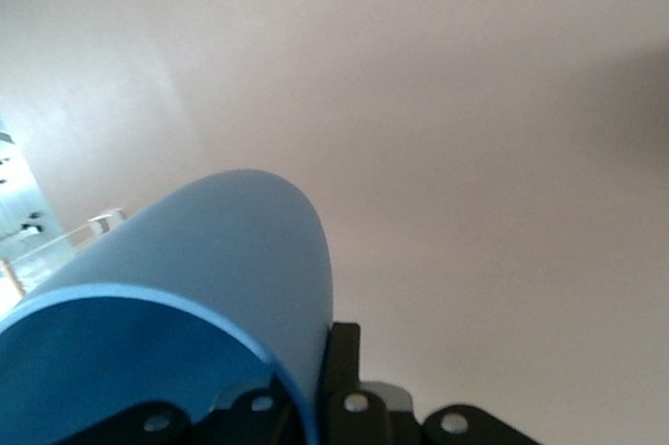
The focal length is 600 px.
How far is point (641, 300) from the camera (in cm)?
37.4
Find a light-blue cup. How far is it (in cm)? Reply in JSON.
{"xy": [200, 302], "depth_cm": 10.8}
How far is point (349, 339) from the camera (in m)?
0.15
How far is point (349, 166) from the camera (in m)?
0.52
